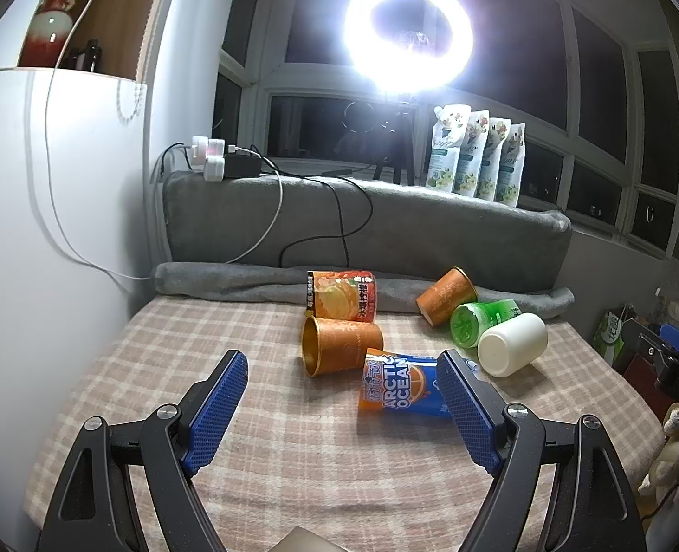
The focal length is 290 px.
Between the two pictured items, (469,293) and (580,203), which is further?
(580,203)

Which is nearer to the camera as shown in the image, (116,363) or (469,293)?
(116,363)

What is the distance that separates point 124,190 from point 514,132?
2.858ft

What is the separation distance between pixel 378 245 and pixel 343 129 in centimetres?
87.0

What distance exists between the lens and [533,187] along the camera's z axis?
119.5 centimetres

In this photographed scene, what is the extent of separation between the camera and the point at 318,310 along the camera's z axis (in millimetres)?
381

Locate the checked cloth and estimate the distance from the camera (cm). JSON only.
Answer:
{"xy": [264, 470], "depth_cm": 20.3}

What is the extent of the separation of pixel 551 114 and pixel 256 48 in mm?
1477

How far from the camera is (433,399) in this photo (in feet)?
0.82

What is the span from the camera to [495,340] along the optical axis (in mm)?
322

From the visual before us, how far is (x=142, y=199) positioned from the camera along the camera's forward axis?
44.1 cm

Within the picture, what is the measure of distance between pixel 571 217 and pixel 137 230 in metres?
1.89

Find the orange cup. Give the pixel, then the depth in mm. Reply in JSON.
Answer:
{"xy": [341, 345], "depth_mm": 306}

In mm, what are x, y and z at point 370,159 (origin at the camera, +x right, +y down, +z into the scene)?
(135, -517, 1192)

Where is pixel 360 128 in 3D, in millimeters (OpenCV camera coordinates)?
(92, -641, 1127)

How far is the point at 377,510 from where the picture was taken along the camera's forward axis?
17.3cm

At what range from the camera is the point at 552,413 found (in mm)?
256

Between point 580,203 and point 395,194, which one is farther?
point 580,203

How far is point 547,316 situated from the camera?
0.46 meters
